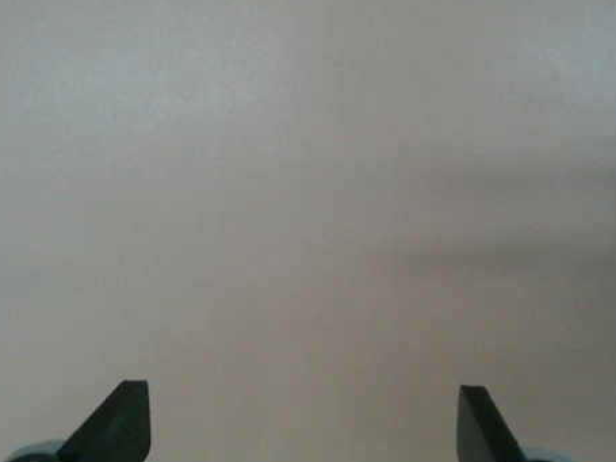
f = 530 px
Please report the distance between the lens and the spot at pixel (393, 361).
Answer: 0.648 m
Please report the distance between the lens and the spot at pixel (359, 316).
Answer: 0.640 m
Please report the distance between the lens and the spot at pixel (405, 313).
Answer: 0.636 m
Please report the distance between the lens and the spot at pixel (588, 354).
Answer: 0.631 m
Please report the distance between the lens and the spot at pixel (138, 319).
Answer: 0.658 m
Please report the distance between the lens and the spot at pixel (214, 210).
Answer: 0.627 m
